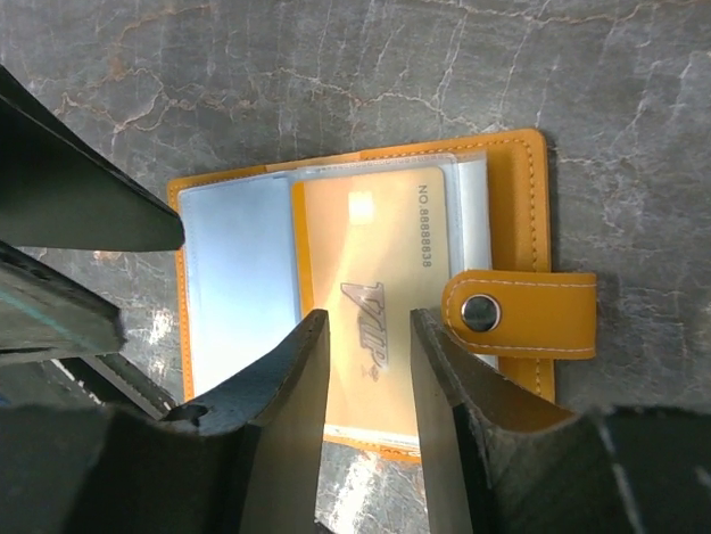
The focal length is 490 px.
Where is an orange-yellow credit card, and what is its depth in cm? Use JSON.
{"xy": [368, 215], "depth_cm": 15.5}
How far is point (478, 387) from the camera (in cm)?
8.6
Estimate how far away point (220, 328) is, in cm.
19.6
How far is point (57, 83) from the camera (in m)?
0.257
